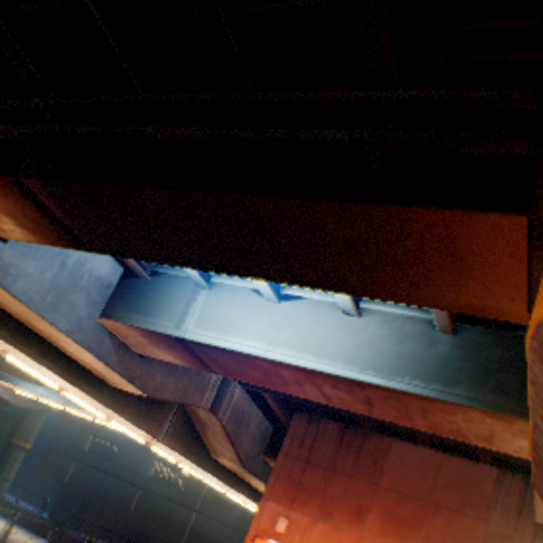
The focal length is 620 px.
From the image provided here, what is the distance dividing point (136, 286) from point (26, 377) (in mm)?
19634

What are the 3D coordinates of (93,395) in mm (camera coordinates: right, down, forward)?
(-5022, 3535, 16626)

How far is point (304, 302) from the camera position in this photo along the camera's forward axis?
12734mm

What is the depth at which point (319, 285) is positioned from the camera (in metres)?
8.56

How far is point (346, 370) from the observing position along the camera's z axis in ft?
38.0

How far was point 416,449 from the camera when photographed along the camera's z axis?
1797 cm

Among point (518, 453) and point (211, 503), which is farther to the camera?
point (211, 503)

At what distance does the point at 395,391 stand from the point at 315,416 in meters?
8.75

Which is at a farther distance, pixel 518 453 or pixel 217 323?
pixel 217 323

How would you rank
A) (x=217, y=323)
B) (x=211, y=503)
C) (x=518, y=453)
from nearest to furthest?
(x=518, y=453)
(x=217, y=323)
(x=211, y=503)

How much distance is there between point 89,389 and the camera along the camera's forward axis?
16468 mm

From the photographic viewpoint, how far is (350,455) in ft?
60.6

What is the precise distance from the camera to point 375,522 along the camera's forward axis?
56.4 ft

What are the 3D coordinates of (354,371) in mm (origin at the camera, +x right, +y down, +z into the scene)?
(1486, 1932, 11524)

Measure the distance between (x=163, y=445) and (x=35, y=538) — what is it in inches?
788

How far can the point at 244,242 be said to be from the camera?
8280mm

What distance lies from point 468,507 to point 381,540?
2.49 metres

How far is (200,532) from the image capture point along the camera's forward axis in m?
45.0

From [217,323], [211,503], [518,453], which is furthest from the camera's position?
[211,503]

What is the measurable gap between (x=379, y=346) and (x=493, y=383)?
2042 mm

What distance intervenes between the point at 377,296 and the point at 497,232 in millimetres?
2285

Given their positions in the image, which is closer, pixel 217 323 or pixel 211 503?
pixel 217 323

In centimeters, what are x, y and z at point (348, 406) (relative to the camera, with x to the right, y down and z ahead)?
(159, 295, 1313)
